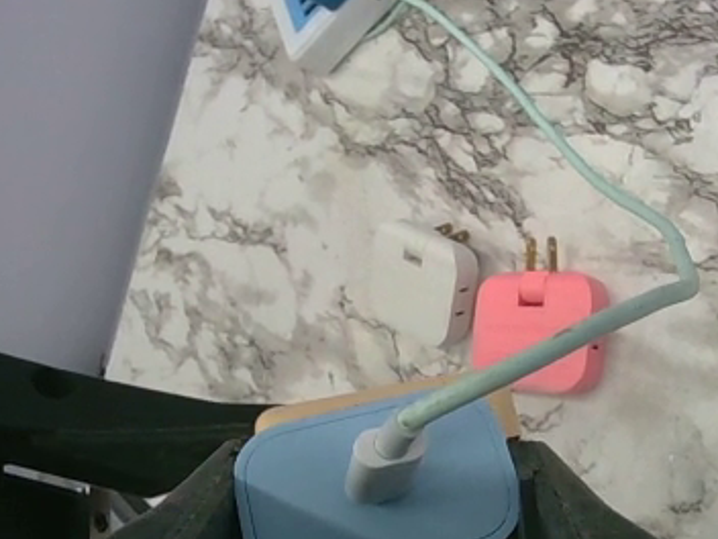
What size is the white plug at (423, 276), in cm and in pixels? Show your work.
True size: about 5.7 cm
Opposite edges: (414, 336), (431, 229)
Size in pixels = sqrt((431 - 414)^2 + (336 - 229)^2) = 108 px
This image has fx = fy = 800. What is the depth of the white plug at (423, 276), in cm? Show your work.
Distance = focal length * true size / size in pixels = 800 * 5.7 / 108 = 42.2 cm
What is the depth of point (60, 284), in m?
0.67
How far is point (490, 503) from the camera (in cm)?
12.1
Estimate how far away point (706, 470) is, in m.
0.33
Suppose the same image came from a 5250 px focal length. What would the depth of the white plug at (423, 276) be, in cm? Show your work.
Distance = focal length * true size / size in pixels = 5250 * 5.7 / 108 = 277.1 cm
